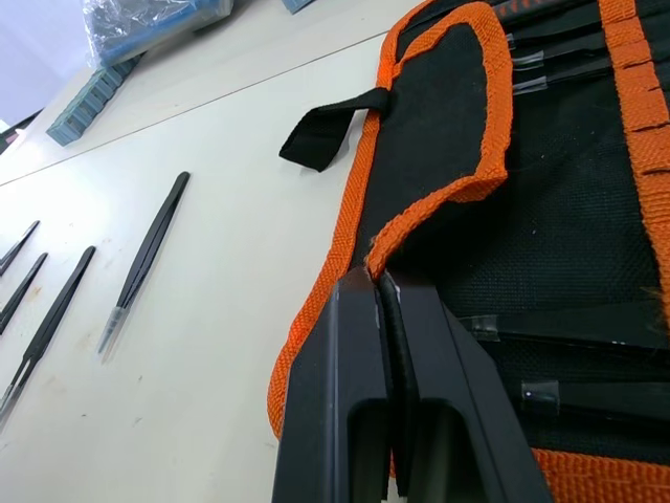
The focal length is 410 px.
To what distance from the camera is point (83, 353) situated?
19.3 centimetres

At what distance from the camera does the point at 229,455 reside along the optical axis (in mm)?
120

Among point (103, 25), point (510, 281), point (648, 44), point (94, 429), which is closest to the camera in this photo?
point (510, 281)

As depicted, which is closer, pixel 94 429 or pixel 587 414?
pixel 587 414

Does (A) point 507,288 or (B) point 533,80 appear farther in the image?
(B) point 533,80

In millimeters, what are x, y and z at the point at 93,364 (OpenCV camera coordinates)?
(-109, 52, 184)

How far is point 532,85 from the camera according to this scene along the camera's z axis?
0.13m

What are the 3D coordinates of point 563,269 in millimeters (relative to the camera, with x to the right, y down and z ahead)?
(53, 5, 93)

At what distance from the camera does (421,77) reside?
16.9 cm

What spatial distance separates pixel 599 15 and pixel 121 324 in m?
0.23

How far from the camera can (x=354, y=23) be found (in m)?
0.26

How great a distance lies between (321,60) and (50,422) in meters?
0.24

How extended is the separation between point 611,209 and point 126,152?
0.36 m

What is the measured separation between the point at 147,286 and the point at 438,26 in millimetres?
183

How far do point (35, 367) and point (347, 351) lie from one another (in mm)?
217

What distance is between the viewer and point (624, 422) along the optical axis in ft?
0.24

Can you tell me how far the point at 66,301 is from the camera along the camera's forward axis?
232mm

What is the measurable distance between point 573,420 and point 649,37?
116mm

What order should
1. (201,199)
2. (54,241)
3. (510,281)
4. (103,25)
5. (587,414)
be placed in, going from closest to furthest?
(587,414), (510,281), (201,199), (54,241), (103,25)

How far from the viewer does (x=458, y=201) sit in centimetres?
10.6

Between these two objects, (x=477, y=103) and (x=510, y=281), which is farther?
(x=477, y=103)

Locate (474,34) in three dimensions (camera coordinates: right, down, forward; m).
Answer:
(0.055, -0.085, 0.158)

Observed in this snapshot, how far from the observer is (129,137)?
1.215 feet
